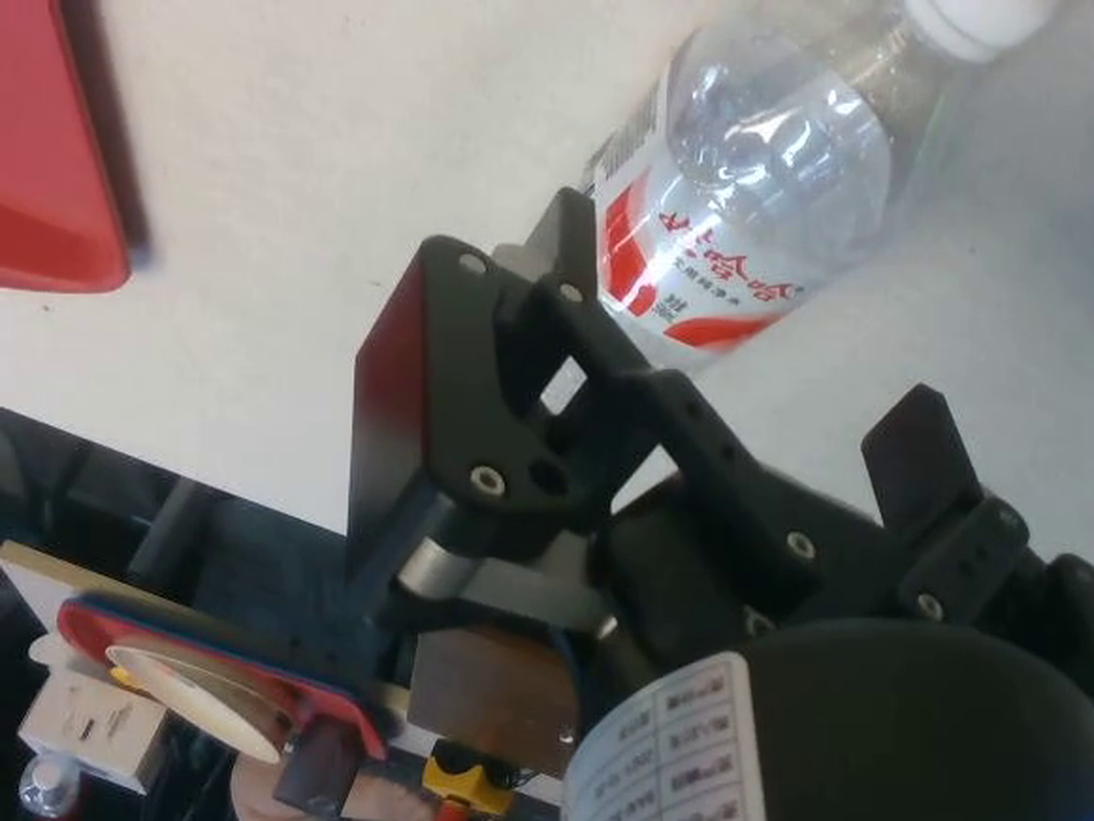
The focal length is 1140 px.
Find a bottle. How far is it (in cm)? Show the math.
Location: (772, 179)
Edge pixels: (684, 46), (888, 207)
Span in pixels = √((888 − 684)² + (207 − 46)²) = 260 px
Real span ≈ 6.0 cm
Depth = focal length × real span ÷ span in pixels = 1140 × 6.0 ÷ 260 = 26.3 cm
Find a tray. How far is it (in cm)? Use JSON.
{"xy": [59, 160], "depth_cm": 43.2}
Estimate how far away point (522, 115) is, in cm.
33.7
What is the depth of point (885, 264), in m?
0.342
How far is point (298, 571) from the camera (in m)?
2.841
